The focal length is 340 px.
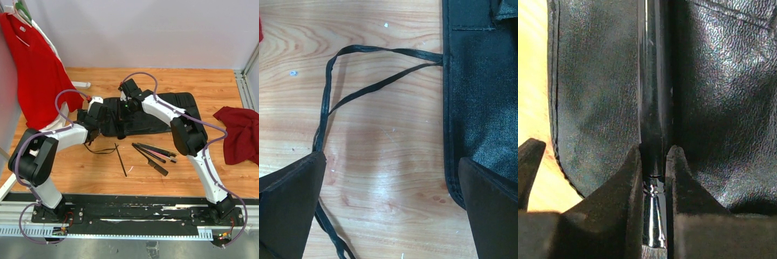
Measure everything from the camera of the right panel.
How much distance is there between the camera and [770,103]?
0.113 meters

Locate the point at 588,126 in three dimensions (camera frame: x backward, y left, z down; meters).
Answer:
(-0.177, 0.030, -0.002)

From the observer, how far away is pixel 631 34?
13.6 cm

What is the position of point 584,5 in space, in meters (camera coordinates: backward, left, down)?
(-0.145, 0.027, -0.054)

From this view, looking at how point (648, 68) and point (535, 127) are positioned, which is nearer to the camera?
point (648, 68)

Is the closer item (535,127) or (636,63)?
(636,63)

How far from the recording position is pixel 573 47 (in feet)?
0.521

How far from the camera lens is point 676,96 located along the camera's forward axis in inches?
5.32

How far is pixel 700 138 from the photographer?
13.8 cm

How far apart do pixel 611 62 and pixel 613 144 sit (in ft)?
0.143

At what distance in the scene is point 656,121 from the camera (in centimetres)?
13.4

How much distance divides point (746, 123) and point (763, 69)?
0.022m

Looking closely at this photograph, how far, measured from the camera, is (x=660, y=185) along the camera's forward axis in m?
0.098

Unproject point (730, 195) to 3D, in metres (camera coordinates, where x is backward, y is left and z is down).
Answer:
(-0.142, -0.035, 0.028)

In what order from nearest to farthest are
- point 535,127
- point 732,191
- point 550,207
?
point 732,191
point 535,127
point 550,207

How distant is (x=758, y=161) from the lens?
127mm

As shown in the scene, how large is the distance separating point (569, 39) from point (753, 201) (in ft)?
0.362

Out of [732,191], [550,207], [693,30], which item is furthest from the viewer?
[550,207]

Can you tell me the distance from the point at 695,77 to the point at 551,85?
3.46 inches

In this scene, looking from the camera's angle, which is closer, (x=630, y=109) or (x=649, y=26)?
(x=649, y=26)

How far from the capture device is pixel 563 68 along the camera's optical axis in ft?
0.555

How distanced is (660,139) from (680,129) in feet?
0.039

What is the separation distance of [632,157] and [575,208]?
0.047 meters
